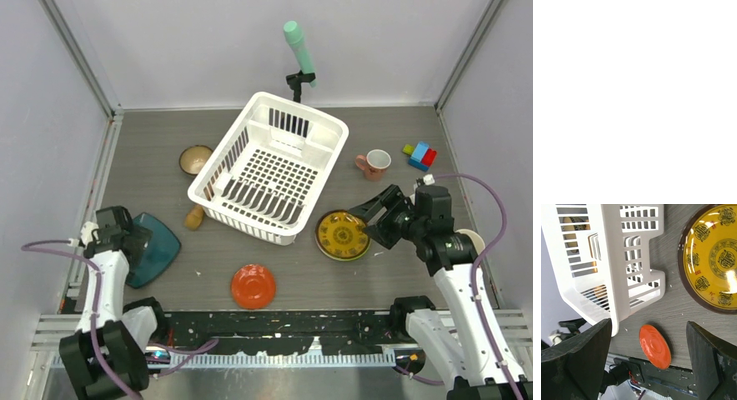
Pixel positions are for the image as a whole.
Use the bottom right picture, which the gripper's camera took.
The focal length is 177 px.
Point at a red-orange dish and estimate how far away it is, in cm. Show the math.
Pixel: (654, 346)
Edges: (643, 325), (665, 368)
Span in the image = √((665 − 643)² + (368 − 325)²) = 48 px
Actual span ≈ 12.1 cm
Depth = focal length × actual span / span in the image = 177 × 12.1 / 48 = 44.6 cm
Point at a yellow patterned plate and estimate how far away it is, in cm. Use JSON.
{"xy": [732, 259], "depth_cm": 23.4}
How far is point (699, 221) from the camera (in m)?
0.246
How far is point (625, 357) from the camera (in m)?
0.657
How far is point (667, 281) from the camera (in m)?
0.362
